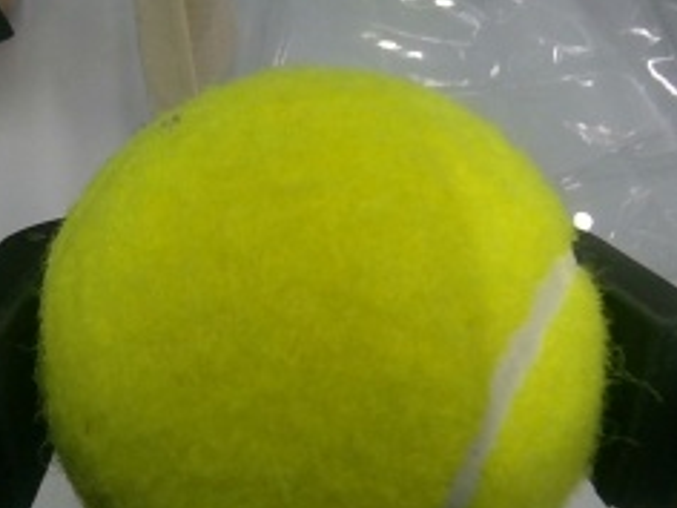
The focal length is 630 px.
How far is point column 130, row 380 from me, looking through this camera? approximately 6.4 cm
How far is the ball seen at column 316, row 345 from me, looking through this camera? approximately 6.4 cm
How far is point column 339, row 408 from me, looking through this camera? approximately 6.3 cm
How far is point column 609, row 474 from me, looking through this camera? approximately 8.7 cm
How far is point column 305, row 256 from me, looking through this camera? approximately 6.5 cm
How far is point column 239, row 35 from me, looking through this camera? approximately 30.9 cm
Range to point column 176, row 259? approximately 6.5 cm
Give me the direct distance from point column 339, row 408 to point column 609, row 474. approximately 4.5 cm
